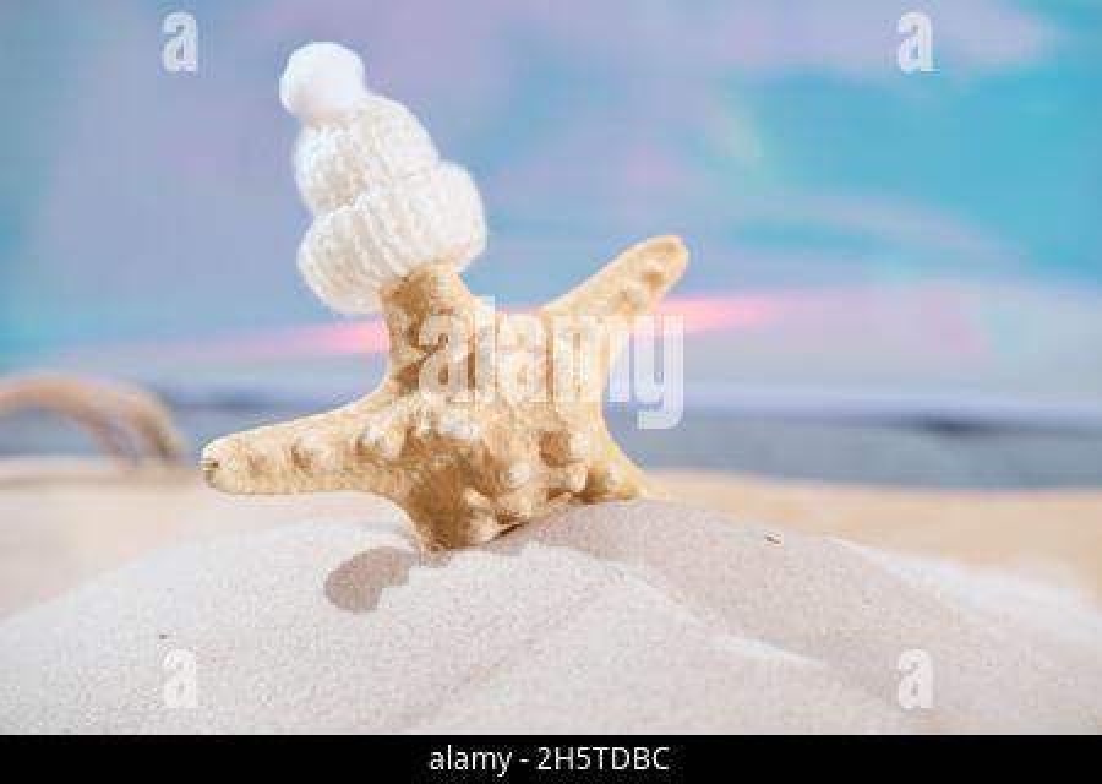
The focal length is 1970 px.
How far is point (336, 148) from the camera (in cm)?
38.3
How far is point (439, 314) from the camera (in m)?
0.390
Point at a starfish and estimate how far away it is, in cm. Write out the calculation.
Location: (471, 405)
Endpoints: (221, 488), (686, 263)
Span in the image = sqrt((686 - 221)**2 + (488 - 263)**2) = 517 px
Real span ~ 10.1 cm
Depth = focal length * real span / span in the image = 1970 * 10.1 / 517 = 38.5 cm
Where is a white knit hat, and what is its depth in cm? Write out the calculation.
Location: (371, 184)
Endpoints: (309, 45), (407, 273)
Span in the image = sqrt((407 - 309)**2 + (273 - 45)**2) = 248 px
Real span ~ 4.8 cm
Depth = focal length * real span / span in the image = 1970 * 4.8 / 248 = 38.1 cm
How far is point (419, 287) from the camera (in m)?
0.391
